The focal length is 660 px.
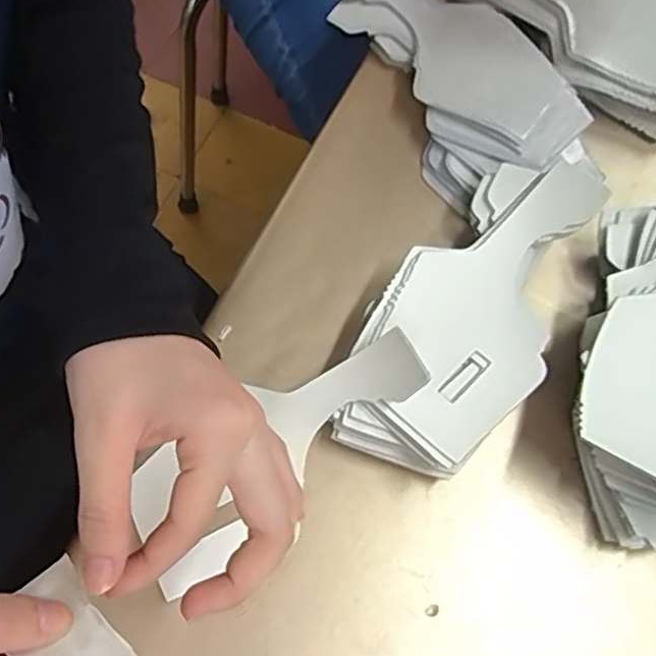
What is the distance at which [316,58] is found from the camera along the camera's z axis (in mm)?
698

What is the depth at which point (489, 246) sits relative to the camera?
1.378ft

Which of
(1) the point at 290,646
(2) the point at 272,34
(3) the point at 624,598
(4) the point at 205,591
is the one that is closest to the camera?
(4) the point at 205,591

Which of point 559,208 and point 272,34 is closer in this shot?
point 559,208

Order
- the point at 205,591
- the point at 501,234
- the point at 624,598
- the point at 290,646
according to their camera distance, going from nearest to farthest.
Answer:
the point at 205,591 < the point at 290,646 < the point at 624,598 < the point at 501,234

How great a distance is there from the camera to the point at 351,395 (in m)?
0.37

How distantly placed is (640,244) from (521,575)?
0.21m

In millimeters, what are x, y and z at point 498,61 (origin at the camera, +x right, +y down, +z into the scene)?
(109, -176, 485)

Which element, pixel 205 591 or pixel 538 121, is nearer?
pixel 205 591

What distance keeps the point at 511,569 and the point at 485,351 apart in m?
0.12

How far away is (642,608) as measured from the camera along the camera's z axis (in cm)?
36.7

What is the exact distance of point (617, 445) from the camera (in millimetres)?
347

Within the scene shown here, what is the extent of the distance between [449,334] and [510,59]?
0.699 feet

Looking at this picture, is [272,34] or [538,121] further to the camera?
[272,34]

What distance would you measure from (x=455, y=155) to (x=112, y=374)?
0.30 m

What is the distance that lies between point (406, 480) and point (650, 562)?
0.14 metres

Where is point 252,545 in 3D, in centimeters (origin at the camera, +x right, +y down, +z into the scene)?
(-2.9, 8.2, 24.0)

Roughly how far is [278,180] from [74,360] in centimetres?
116.2

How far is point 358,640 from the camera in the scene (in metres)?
0.34

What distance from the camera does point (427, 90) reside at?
0.47m

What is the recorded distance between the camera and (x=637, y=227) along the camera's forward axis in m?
0.44

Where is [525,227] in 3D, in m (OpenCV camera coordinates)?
(0.113, -0.057, 0.423)

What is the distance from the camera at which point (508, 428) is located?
0.40 m
